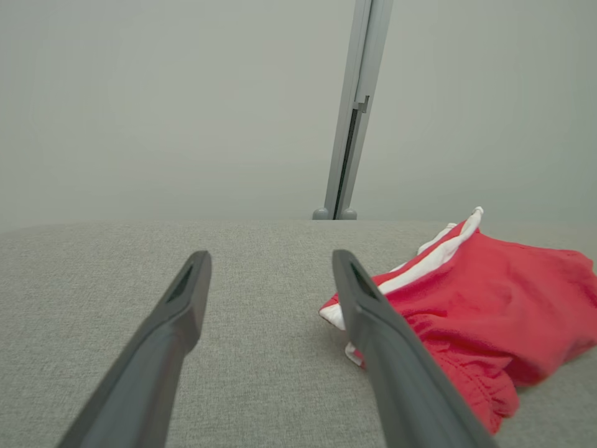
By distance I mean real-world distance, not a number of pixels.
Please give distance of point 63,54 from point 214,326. 622 mm
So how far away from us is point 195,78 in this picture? 595 mm
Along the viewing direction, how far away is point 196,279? 86 mm
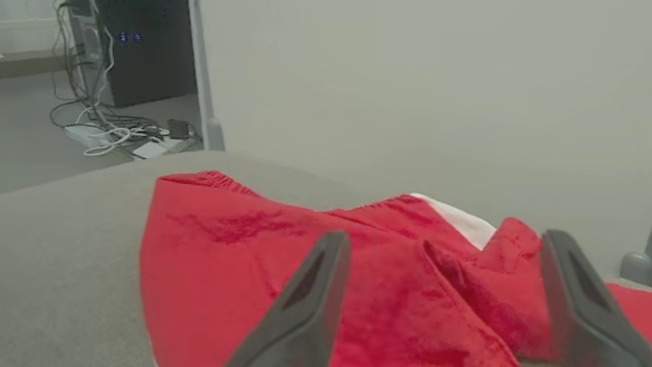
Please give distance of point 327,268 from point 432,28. 701 mm
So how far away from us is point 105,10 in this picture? 1845 mm
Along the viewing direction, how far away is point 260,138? 1112 mm
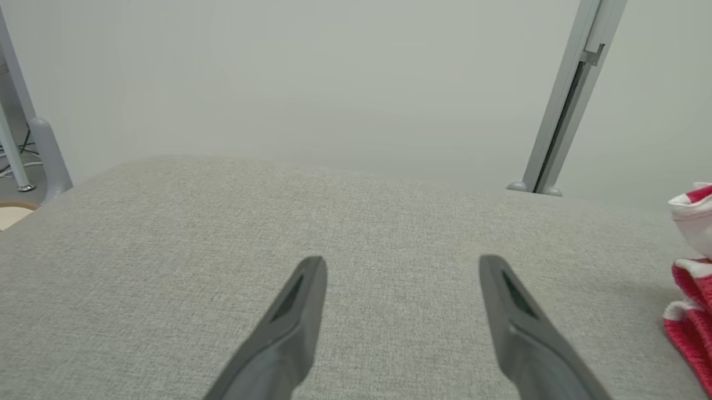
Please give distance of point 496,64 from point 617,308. 516 mm
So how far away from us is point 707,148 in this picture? 630 mm
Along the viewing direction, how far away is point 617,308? 238 mm
